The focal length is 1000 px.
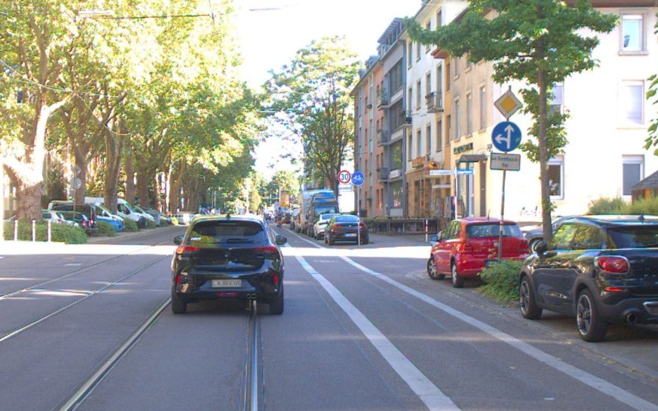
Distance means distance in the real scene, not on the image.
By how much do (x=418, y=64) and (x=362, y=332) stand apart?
5487 centimetres

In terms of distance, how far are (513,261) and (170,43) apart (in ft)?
107

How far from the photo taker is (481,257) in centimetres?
2133

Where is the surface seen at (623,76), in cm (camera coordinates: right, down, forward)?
(1235, -519, 4280)

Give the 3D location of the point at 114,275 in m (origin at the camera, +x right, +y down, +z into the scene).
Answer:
(-5.41, 1.69, 25.14)

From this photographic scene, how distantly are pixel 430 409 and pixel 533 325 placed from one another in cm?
726

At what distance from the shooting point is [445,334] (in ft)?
44.0

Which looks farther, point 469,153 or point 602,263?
point 469,153

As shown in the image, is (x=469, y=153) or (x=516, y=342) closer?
(x=516, y=342)

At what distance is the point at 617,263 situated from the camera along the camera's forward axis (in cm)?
1273

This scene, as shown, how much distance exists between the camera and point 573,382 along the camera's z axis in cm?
971

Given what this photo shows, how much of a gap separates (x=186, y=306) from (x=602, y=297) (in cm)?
582

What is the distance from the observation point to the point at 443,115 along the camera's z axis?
58.7 meters

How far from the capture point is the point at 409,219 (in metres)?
66.9

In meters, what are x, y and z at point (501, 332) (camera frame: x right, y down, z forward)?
(2.34, 1.65, 13.74)

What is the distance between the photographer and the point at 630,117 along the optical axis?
4287cm

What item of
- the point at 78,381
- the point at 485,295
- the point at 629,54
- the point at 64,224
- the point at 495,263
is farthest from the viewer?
the point at 64,224

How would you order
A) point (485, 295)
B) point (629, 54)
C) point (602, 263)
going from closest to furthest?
point (602, 263) < point (485, 295) < point (629, 54)

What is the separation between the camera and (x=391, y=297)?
19333 millimetres

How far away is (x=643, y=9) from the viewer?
139 ft

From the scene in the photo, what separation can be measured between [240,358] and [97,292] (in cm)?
990

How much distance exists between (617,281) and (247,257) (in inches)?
197

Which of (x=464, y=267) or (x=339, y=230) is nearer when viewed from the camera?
(x=464, y=267)
